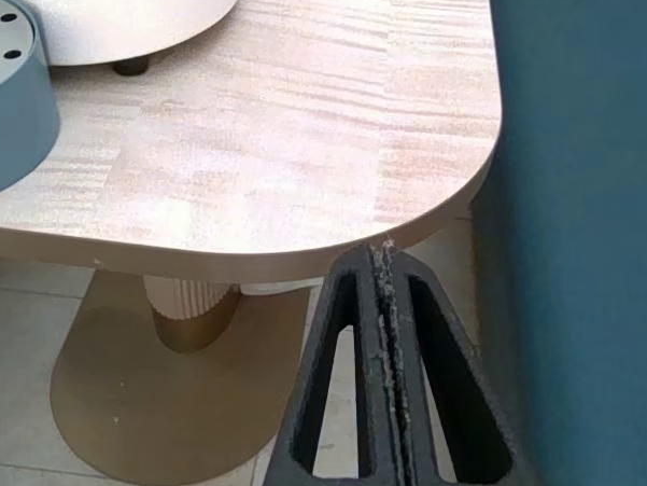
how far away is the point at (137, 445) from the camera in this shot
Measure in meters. 0.936 m
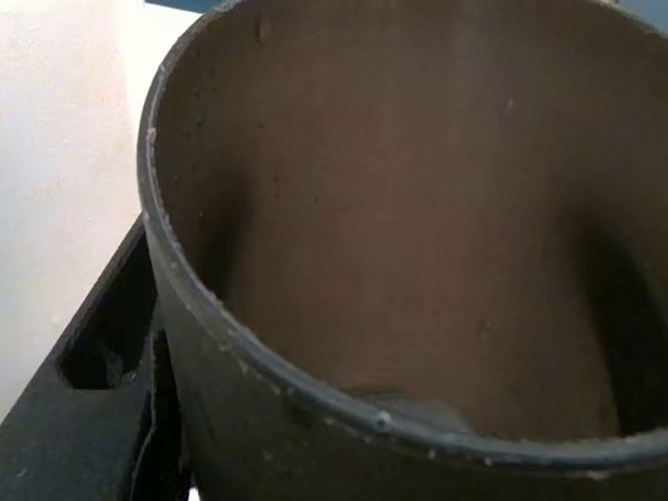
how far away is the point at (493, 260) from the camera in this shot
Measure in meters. 0.133 m
